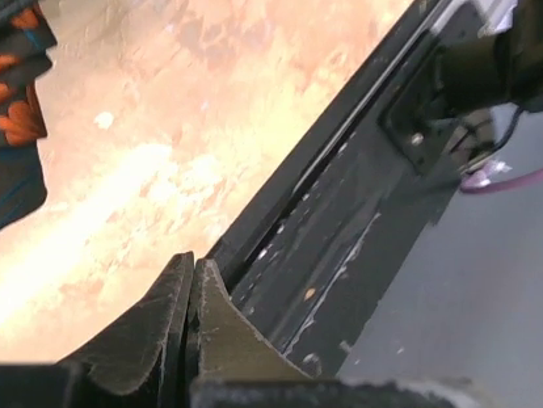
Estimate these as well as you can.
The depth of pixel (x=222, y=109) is 13.6 in.
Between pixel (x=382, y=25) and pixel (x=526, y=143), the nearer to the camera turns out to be pixel (x=382, y=25).
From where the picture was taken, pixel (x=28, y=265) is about 10.4 in away.
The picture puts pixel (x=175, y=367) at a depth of 2.8 in.
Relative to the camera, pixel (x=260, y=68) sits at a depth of 14.4 in.
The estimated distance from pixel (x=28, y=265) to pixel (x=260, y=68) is 8.1 in.
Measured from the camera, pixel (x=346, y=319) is 15.8 in away.
